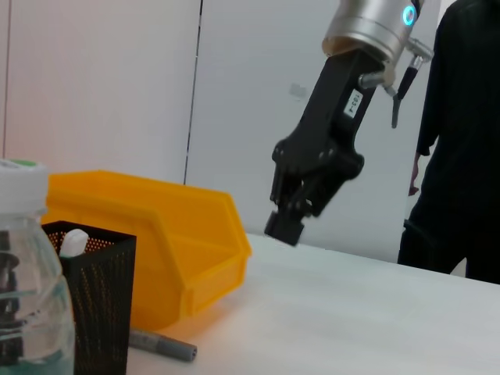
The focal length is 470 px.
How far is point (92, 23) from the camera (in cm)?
62.1
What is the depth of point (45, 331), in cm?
19.2
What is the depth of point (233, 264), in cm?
48.0
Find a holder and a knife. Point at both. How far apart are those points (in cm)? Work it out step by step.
Holder: at (94, 290), depth ~ 31.4 cm
Knife: at (160, 344), depth ~ 40.1 cm
Gap across the image ~ 7.0 cm
Depth gap = 40.1 - 31.4 = 8.7 cm
Total distance = sqrt(gap across the image**2 + depth gap**2) = sqrt(7.0**2 + 8.7**2) = 11.2 cm
